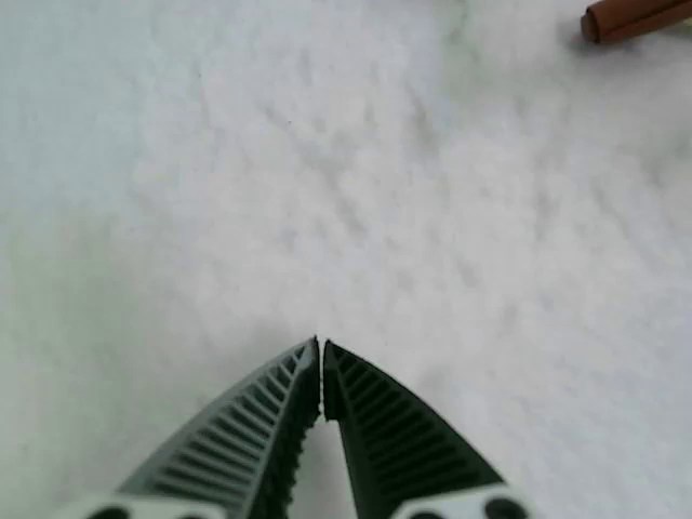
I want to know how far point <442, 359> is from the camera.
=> about 5.4 inches
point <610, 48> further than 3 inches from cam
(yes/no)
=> yes
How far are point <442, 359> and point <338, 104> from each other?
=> about 3.4 inches
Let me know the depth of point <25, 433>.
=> about 6.4 inches
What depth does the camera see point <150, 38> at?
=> about 7.1 inches
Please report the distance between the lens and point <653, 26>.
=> about 5.2 inches
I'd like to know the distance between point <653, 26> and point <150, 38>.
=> about 6.4 inches
